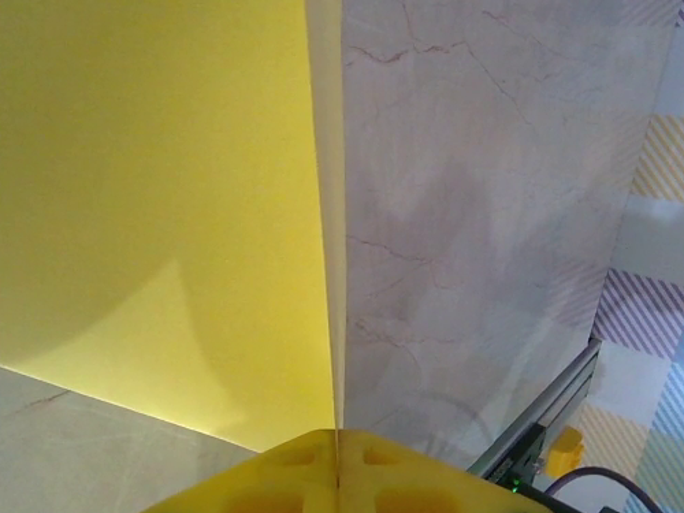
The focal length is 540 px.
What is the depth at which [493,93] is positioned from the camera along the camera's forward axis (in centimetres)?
23.1

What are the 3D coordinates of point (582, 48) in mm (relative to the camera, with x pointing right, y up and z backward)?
(137, 119, -306)

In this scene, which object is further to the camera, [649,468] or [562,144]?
[649,468]

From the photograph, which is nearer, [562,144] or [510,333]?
[562,144]

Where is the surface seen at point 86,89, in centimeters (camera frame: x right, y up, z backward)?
(-3.8, 2.5, -7.8)

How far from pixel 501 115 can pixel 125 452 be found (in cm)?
20.3

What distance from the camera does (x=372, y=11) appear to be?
15.4cm

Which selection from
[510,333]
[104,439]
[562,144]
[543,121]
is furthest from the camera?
[510,333]

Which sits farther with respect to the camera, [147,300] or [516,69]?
[516,69]

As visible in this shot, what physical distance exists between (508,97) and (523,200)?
7.1 cm

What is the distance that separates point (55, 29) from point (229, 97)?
27 millimetres

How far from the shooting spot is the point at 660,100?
0.573 metres

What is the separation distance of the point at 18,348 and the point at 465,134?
0.179m

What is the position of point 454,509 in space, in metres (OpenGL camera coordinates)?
(0.014, -0.032, -0.068)

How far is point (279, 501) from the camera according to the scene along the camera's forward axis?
72 millimetres

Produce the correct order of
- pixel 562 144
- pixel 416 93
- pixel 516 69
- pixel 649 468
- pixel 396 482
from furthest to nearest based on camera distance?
pixel 649 468
pixel 562 144
pixel 516 69
pixel 416 93
pixel 396 482

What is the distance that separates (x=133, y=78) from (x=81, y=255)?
31 mm

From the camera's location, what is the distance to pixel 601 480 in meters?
0.667

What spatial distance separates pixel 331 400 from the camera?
9.4 cm

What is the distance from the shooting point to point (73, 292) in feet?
0.298

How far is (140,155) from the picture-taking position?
81 millimetres

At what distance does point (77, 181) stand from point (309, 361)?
4.7cm

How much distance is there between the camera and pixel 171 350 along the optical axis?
0.094 metres
